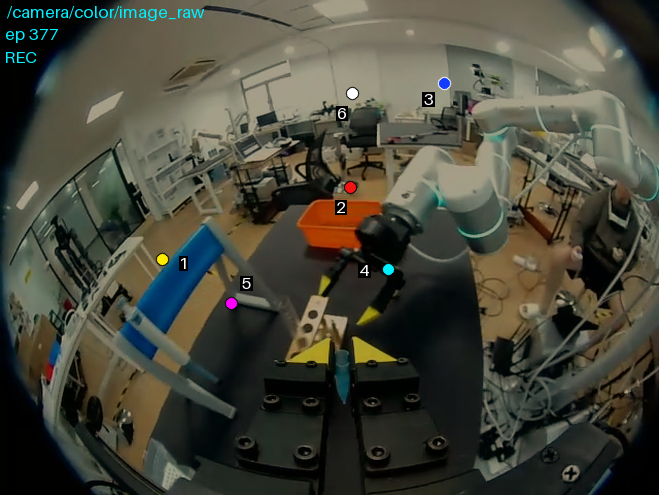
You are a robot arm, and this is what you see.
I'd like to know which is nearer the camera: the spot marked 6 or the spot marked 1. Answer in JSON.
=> {"answer": "spot marked 1"}
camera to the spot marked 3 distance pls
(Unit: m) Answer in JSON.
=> {"answer_m": 3.26}
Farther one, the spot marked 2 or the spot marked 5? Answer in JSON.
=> {"answer": "spot marked 2"}
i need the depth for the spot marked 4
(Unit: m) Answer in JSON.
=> {"answer_m": 0.36}
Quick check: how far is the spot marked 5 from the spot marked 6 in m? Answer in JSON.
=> {"answer_m": 5.21}
